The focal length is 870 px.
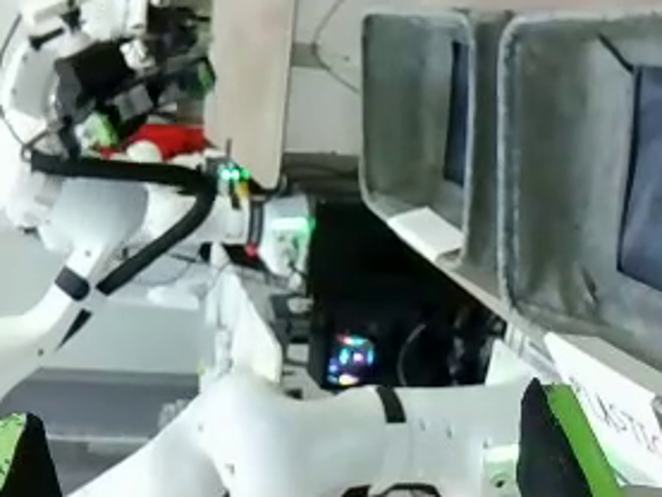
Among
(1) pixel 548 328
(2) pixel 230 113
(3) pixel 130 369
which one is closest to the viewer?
(1) pixel 548 328

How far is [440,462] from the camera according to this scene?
958 millimetres

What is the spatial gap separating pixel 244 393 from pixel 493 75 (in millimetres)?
425

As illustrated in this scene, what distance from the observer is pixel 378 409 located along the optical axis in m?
0.945

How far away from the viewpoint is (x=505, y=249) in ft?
2.131

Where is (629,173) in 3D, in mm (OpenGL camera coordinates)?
(227, 55, -635)

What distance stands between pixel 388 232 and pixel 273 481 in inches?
52.22

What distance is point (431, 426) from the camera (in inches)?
37.54

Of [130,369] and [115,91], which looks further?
[130,369]

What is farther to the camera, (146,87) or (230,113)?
(230,113)

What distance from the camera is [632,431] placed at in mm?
526

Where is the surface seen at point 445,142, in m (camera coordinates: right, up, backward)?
(0.129, 0.118, -0.968)

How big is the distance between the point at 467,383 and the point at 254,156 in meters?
1.039

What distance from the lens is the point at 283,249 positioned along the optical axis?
2.102 metres

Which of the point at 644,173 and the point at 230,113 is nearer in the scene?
the point at 644,173

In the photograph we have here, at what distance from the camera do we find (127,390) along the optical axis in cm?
555.9

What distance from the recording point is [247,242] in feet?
7.174

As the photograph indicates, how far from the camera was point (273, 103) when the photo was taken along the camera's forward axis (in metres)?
1.961

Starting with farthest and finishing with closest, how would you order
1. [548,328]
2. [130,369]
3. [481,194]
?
[130,369] > [481,194] > [548,328]

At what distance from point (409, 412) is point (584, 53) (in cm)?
47.2

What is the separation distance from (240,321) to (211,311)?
369 mm

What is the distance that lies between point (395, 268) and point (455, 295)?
0.312 metres

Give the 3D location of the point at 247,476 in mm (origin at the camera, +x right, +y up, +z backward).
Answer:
(-83, -235, -875)
